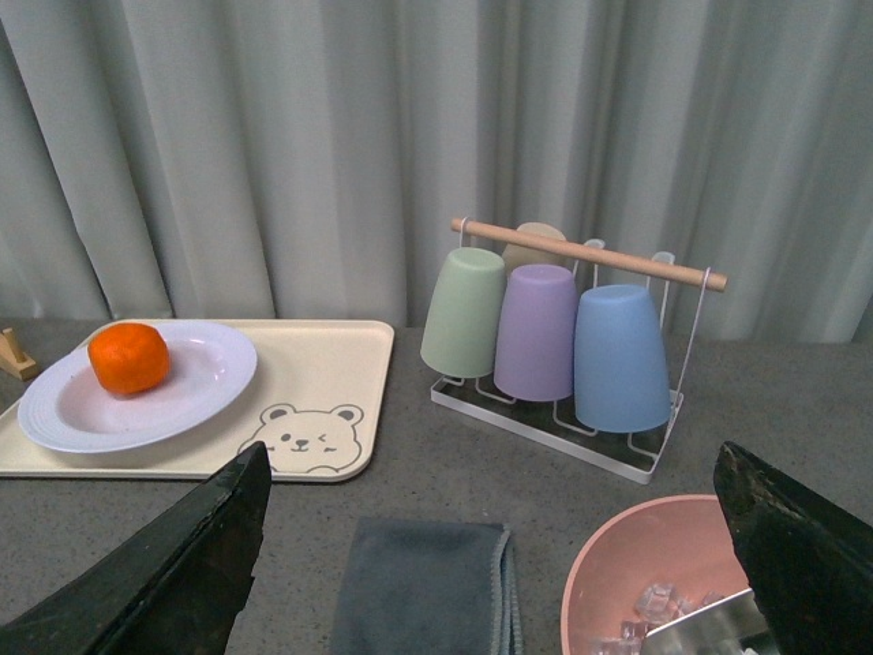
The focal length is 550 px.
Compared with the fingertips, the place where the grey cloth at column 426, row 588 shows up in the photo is lower.
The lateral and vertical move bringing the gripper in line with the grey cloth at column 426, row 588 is 0.6 inches to the left and 10.7 inches down.
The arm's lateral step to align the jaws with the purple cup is 2.9 inches to the right.
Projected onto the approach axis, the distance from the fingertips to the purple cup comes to 12.7 inches.
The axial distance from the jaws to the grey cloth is 6.3 inches.
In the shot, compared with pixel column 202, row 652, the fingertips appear higher.
